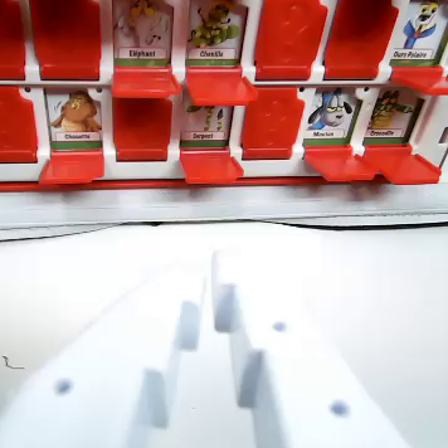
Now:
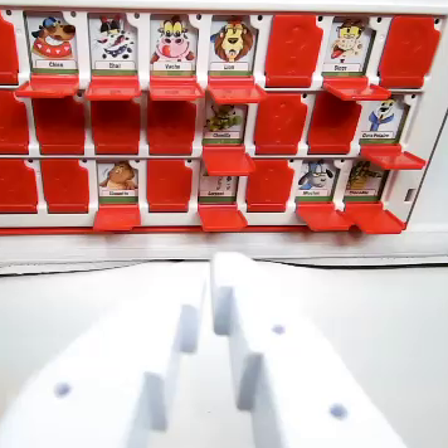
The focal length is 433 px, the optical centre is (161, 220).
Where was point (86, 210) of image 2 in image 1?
[34, 159]
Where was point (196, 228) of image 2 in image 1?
[178, 182]
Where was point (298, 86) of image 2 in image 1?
out of view
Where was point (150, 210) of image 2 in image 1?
[118, 159]
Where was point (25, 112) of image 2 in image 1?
out of view
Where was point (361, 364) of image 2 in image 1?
[380, 343]
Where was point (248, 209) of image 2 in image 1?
[244, 156]
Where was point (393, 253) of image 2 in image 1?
[418, 209]
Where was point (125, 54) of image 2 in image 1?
out of view
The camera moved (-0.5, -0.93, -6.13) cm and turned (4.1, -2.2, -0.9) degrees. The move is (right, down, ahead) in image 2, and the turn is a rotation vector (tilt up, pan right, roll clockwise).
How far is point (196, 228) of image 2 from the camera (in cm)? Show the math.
In image 1: (178, 182)
Lens distortion: small
With the camera's turn undone = (178, 182) rotated by (-4.1, 2.2, 0.9) degrees = (195, 213)
Disparity in y = 213 - 228 = -15 px
Pixels from centre = 213 - 220 = -7 px
Depth = (focal length × move down - pixels from centre × move ahead) / disparity = (433 × (-0.93) - (-7) × (-6.13)) / (-15) = (-402.69 - 42.91) / (-15) = -445.6 / (-15) = 29.7 cm
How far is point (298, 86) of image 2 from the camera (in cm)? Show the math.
In image 1: out of view, so can't triangulate
Estimated depth ≈ 24.4 cm
